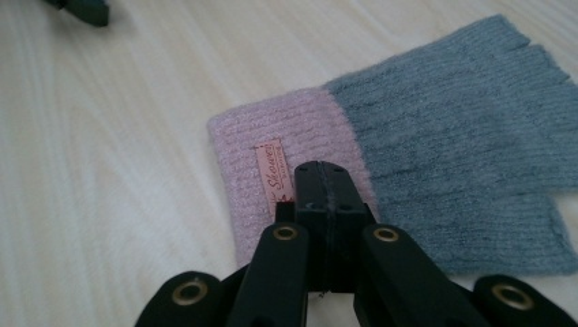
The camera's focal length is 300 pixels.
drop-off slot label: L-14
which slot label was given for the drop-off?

The drop-off slot is L-14.

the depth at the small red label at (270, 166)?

10.9 cm.

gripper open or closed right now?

looks closed

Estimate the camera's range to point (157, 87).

15.5 cm.

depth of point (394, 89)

14.1 cm.

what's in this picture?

A black gripper is over a knitted item with a pink cuff and a blue-grey body, lying on a pale wood-grain surface.

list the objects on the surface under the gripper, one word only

glove

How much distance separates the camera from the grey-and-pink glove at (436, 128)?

11.2 cm.

